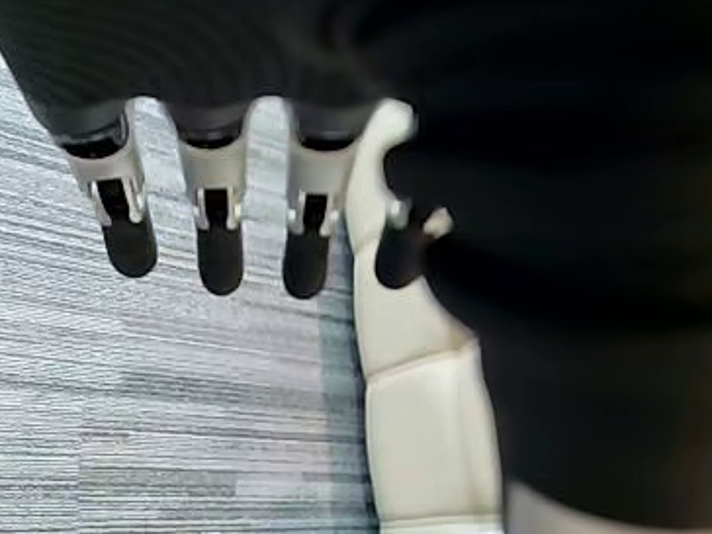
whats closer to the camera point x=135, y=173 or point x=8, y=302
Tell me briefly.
Pretty sure it's point x=135, y=173.
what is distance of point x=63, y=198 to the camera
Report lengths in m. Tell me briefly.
It's 0.710 meters away.
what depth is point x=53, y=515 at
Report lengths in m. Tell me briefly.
Maybe 0.576 meters.
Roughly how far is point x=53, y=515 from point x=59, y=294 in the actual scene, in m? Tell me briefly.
~0.240 meters
